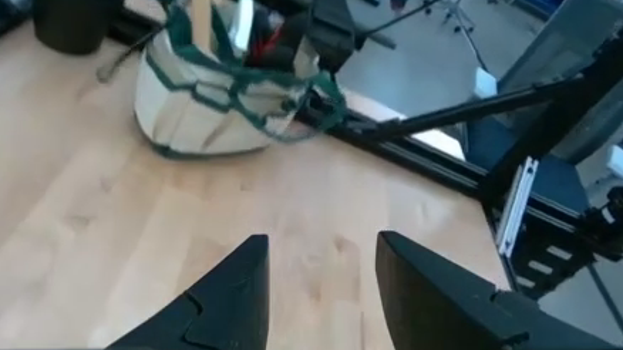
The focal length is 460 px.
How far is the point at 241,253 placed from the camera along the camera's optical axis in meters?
0.093

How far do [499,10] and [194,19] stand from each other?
18.978ft

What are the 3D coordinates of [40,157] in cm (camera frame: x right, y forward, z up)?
(-26.3, 42.6, 1.7)

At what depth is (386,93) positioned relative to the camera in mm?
3006

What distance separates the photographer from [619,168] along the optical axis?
1.790 metres

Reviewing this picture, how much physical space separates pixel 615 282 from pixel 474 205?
2.414m

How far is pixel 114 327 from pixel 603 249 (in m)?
0.809

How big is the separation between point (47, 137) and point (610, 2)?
73.25 inches

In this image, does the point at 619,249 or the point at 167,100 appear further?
the point at 619,249

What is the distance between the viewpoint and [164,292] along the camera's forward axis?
0.388m

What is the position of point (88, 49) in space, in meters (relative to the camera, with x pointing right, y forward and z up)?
(-0.285, 0.565, 0.161)

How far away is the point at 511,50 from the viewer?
4686 millimetres

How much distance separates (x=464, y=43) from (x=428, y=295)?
505.0 cm

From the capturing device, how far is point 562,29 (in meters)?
1.734

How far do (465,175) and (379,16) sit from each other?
445 millimetres

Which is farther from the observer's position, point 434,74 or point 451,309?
point 434,74

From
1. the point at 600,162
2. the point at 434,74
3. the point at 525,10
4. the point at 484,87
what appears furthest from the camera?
the point at 525,10

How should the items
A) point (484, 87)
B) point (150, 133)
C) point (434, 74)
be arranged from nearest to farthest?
point (150, 133) → point (484, 87) → point (434, 74)

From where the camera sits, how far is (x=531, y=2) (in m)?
5.253

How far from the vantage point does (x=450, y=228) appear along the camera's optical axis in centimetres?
67.2

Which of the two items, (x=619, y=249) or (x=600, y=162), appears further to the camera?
(x=600, y=162)

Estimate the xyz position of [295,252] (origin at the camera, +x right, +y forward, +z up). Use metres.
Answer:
(-0.019, 0.497, -0.083)

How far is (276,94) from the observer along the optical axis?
1.555 feet
